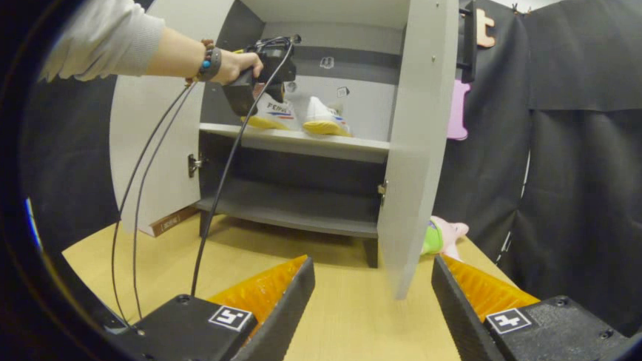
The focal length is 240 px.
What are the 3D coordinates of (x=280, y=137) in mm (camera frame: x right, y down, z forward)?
(-89, -103, 499)

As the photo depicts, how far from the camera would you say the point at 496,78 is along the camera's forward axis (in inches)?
31.33

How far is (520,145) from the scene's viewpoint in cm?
83.7

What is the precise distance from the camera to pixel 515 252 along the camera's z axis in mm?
893

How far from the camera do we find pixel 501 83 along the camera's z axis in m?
0.795

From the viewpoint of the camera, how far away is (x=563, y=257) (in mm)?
562

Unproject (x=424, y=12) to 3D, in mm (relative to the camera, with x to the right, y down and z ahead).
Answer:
(144, -301, 254)

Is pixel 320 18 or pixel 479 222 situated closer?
pixel 320 18

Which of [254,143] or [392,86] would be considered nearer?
[392,86]

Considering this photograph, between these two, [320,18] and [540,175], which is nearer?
[320,18]

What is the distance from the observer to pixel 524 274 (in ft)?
2.572

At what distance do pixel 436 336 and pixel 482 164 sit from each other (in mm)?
935

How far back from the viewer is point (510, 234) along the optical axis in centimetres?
94.9

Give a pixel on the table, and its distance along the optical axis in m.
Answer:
(357, 333), 0.313 m

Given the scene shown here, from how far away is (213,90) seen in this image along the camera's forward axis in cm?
54.2

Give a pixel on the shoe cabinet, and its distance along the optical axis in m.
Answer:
(313,141), 0.501 m

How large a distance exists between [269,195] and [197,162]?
0.724 ft

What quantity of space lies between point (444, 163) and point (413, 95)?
2.569ft

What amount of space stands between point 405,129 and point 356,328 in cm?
38.2
